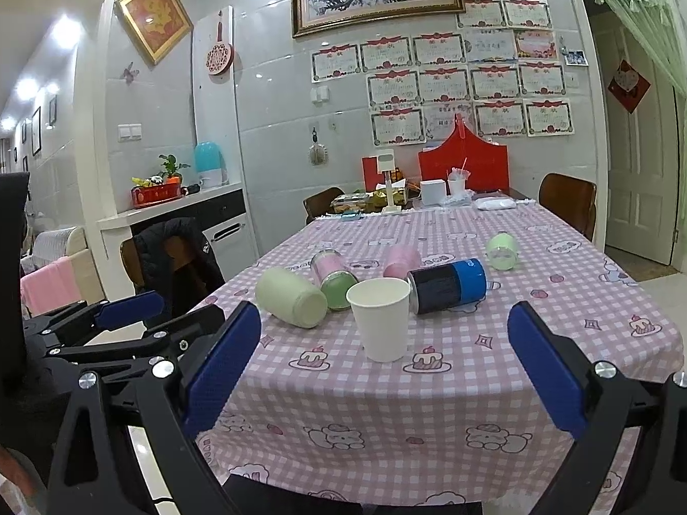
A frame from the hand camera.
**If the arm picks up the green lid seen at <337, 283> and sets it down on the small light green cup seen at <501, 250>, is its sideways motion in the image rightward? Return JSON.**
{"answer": "yes"}

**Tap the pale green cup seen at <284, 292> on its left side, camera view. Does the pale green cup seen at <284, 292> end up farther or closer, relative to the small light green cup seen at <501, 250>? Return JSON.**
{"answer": "closer"}

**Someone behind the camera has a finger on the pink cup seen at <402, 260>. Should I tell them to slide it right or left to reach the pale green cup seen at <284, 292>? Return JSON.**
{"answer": "left"}

